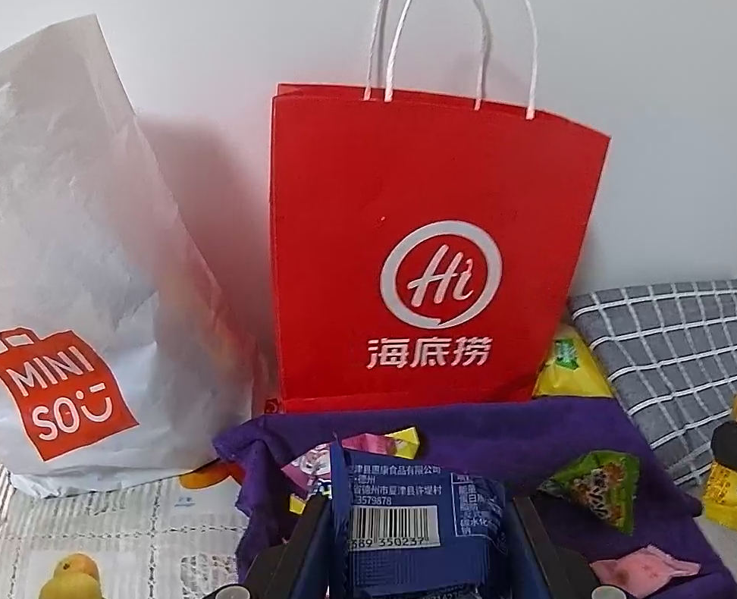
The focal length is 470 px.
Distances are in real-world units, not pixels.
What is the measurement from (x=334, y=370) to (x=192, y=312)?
115 millimetres

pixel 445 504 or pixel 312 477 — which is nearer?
pixel 445 504

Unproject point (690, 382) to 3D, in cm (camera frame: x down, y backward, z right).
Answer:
(7.7, -41.7, 35.1)

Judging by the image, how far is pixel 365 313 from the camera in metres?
0.324

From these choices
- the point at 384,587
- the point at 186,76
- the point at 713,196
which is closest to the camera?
the point at 384,587

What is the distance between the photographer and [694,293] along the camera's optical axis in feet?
1.580

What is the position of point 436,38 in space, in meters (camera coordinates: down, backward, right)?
(-0.211, -0.327, 0.047)

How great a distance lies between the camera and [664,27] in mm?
336

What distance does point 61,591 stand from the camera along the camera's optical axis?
0.229 meters

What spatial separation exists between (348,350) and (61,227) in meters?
0.214

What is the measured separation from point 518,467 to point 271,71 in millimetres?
373

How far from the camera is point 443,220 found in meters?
0.294

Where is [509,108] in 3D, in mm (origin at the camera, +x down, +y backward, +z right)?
(-169, -366, 114)

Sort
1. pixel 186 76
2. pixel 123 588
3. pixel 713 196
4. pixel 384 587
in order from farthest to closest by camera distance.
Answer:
1. pixel 713 196
2. pixel 186 76
3. pixel 123 588
4. pixel 384 587

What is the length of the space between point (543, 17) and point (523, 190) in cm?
18.2

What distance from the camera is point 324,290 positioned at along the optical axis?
30.8 centimetres

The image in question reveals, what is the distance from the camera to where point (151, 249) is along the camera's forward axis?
250 millimetres

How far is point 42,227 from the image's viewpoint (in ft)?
0.628

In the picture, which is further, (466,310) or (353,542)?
(466,310)

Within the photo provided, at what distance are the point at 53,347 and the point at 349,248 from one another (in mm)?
196

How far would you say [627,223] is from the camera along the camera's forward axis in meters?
0.456

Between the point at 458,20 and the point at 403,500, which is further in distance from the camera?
the point at 458,20

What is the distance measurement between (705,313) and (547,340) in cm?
29.1
